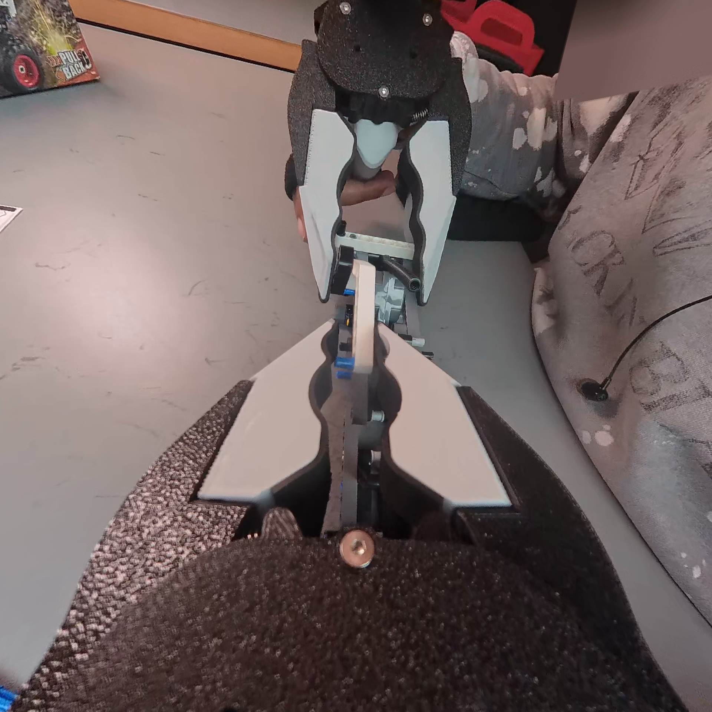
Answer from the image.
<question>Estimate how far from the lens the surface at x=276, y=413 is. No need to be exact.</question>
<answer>8 cm</answer>
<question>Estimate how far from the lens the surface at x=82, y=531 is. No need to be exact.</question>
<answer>14 cm</answer>
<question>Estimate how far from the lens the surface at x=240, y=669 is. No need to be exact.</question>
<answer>4 cm</answer>
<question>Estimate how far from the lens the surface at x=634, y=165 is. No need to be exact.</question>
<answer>22 cm</answer>
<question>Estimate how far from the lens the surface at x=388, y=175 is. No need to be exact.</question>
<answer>23 cm</answer>
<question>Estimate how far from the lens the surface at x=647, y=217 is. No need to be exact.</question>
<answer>20 cm</answer>
